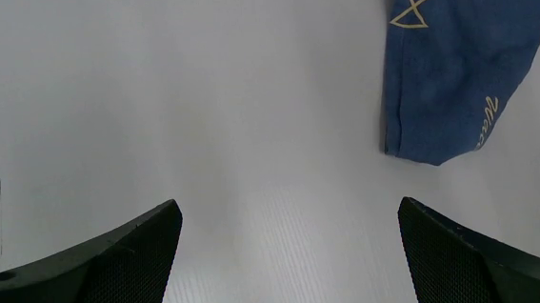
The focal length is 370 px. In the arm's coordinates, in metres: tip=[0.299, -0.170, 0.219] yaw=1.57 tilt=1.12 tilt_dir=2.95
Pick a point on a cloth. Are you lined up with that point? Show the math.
Cloth: at (461, 55)
Spot straight below the gripper: (205, 220)
Error right in the image ≈ 0.320 m
Error up in the image ≈ 0.215 m
Image right, in the arm's axes = (cos(yaw), sin(yaw)) = (cos(1.57), sin(1.57)) = (0.001, 1.000)
Image up, in the arm's axes = (-sin(yaw), cos(yaw)) = (-1.000, 0.001)
Move = error right × image right + error up × image up = 0.320 × (0.001, 1.000) + 0.215 × (-1.000, 0.001) = (-0.215, 0.320) m
New position = tip + move = (0.299, -0.170) + (-0.215, 0.320) = (0.084, 0.150) m
Distance to move = √((-0.215)² + 0.320²) = 0.386 m
Lined up (within 0.02 m)? 0.386 ≥ 0.02, so no
